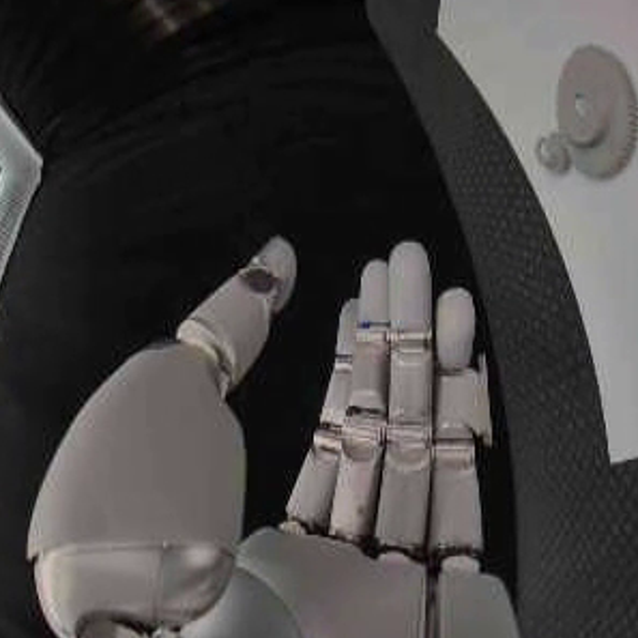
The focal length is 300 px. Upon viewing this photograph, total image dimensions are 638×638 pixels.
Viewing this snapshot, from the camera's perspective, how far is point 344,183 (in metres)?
0.66

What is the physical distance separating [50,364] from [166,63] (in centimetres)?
101.4

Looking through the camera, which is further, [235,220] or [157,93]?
[157,93]

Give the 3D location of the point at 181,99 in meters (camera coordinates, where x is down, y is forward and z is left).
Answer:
(-0.646, 0.884, 0.460)

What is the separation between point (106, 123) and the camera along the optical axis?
95.9cm

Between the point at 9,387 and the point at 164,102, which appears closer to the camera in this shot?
the point at 9,387

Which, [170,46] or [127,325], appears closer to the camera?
[127,325]

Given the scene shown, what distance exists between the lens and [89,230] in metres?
0.76

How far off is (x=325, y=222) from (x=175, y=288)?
1.188 feet

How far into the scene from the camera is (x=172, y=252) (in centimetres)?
66.6

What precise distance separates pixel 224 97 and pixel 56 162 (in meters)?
0.93

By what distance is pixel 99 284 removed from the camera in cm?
67.9

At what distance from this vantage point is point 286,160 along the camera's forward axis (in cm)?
71.0

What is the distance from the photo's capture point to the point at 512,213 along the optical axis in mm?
220

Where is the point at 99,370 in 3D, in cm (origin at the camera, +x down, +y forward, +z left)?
(9.1, 59.3, 53.9)

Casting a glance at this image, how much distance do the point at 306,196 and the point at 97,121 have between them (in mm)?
1110

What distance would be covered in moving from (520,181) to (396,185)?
0.46 m

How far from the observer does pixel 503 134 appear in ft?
0.72

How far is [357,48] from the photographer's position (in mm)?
843

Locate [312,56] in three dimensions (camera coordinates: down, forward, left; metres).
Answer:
(-0.694, 0.850, -0.003)

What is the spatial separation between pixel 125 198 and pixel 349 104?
70.0 centimetres
